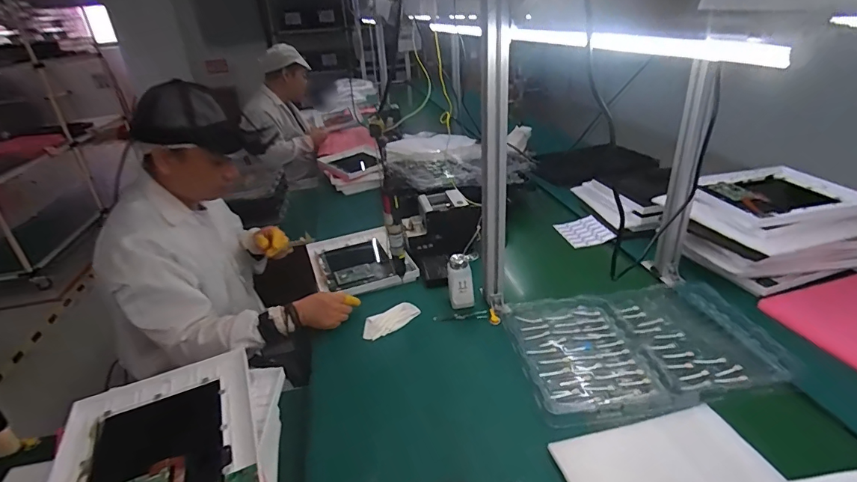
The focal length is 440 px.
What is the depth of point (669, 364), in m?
0.842
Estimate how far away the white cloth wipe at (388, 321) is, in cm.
100.0
